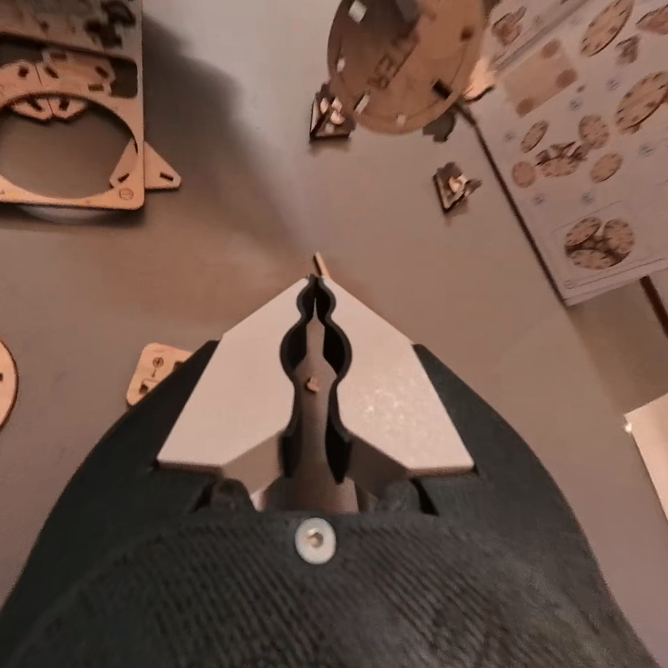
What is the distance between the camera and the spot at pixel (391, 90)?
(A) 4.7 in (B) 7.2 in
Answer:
A
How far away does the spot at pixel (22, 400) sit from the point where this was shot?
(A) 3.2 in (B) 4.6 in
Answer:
B
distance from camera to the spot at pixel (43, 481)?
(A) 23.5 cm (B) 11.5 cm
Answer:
B
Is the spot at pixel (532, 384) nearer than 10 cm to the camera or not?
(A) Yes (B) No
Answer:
B
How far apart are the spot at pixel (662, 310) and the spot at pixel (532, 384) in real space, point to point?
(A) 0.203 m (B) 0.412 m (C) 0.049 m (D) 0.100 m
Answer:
A
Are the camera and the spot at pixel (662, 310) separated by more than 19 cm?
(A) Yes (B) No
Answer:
A
